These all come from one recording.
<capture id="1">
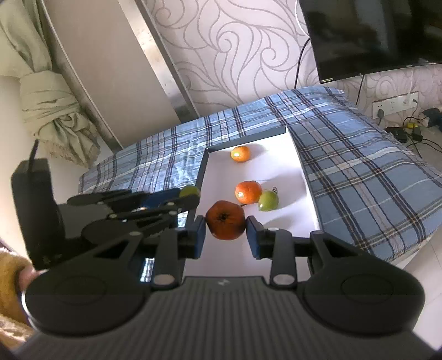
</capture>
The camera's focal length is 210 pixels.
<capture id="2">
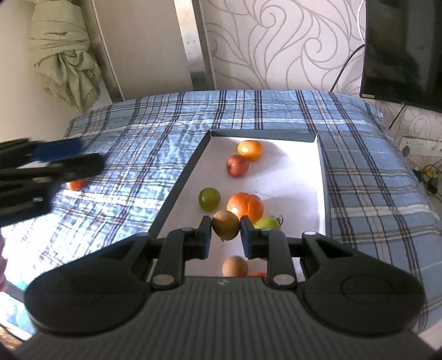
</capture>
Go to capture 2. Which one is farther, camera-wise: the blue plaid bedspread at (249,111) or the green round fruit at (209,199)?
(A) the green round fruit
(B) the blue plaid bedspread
B
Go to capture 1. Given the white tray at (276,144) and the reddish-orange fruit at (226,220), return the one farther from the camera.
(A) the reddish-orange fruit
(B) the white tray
B
